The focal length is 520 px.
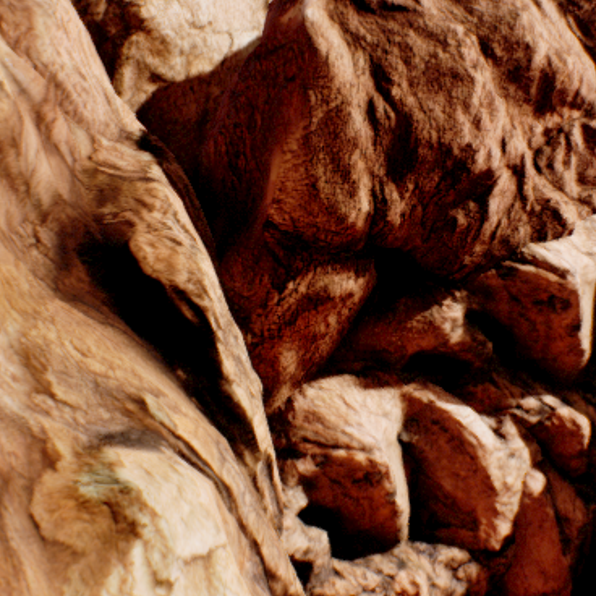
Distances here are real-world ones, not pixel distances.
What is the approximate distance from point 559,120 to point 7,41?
46.2 ft

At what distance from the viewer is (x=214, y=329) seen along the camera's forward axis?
34.1 feet

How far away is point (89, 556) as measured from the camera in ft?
18.5

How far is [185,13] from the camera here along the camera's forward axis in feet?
67.6

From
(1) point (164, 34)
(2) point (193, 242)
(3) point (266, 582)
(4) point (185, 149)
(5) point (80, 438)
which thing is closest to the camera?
(5) point (80, 438)

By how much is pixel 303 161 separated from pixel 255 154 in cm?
248

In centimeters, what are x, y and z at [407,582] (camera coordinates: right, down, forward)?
(245, 603, 1184)

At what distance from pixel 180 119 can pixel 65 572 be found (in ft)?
64.3

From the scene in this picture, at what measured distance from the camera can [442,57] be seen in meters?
12.0

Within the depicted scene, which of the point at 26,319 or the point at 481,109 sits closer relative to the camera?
the point at 26,319

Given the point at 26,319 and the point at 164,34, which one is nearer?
the point at 26,319

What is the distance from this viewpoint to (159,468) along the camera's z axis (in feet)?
22.5

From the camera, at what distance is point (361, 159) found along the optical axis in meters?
11.9

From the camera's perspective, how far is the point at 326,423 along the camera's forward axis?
510 inches

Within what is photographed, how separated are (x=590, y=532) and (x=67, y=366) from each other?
12.4 metres

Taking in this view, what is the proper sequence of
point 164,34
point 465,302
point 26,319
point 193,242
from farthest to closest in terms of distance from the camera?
point 164,34 → point 465,302 → point 193,242 → point 26,319

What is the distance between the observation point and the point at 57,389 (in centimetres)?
729

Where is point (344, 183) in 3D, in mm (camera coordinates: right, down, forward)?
(1121, -2726, 11921)

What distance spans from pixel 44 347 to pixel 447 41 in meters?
11.1

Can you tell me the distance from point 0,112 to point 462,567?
526 inches

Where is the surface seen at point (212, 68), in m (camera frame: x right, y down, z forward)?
(-3.68, -10.16, 22.36)

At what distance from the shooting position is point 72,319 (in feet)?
28.1

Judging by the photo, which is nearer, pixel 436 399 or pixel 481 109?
pixel 481 109
